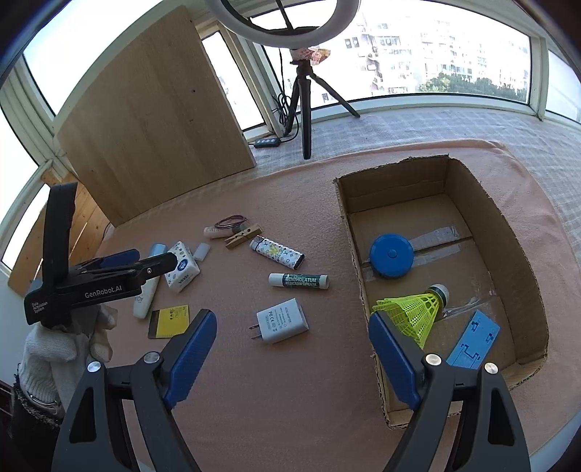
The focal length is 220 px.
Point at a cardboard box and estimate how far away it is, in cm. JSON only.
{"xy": [430, 200], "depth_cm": 25.6}
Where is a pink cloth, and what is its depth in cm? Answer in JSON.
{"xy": [297, 403], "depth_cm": 19.0}
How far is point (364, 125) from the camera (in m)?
0.415
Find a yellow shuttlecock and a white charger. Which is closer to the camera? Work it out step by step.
Yellow shuttlecock: at (412, 313), depth ≈ 14.9 cm
White charger: at (281, 321), depth ≈ 22.3 cm
Depths: 14.9 < 22.3
Answer: yellow shuttlecock
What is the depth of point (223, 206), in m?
0.403
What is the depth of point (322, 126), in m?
0.461
